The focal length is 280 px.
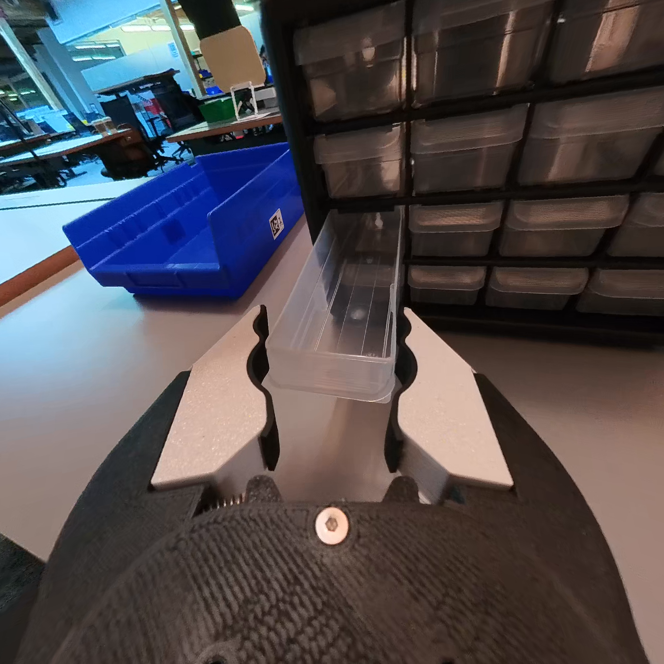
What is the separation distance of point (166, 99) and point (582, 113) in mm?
5030

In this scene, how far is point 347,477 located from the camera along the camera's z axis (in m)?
0.175

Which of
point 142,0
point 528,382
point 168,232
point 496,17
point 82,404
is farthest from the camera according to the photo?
point 142,0

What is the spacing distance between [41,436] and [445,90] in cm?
39.1

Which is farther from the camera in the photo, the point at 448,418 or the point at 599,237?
the point at 599,237

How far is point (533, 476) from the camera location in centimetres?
6.1

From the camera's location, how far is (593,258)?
178 mm

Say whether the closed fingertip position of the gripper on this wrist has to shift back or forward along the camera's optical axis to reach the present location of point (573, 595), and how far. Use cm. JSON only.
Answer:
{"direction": "back", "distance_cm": 10.8}

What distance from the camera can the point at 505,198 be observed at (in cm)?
16.8

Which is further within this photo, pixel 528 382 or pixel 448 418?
pixel 528 382

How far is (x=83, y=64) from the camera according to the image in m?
4.880

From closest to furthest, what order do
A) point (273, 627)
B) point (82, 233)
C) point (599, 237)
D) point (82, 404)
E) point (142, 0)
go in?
point (273, 627)
point (599, 237)
point (82, 404)
point (82, 233)
point (142, 0)

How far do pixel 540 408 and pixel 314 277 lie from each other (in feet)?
0.559

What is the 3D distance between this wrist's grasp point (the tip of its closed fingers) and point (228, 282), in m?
0.197

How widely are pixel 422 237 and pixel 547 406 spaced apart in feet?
0.463

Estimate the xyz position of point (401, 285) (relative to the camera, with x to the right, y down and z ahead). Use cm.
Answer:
(5.8, -3.9, 23.2)

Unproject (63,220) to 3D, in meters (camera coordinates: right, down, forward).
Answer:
(-0.652, -0.271, 0.675)

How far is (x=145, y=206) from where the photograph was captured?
416 millimetres

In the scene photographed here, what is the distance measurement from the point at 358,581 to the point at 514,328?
0.226m

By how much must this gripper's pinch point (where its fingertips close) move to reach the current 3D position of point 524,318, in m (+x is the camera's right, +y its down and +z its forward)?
(0.148, 0.004, 0.062)

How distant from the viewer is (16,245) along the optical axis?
0.595 m

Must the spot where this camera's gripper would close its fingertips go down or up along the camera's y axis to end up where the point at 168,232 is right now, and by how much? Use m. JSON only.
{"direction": "up", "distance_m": 0.145}

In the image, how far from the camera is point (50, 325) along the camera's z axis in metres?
0.373

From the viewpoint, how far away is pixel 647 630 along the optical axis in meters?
0.113

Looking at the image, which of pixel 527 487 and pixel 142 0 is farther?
pixel 142 0

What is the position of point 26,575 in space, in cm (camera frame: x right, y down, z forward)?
(-90.9, 72.5, 82.9)
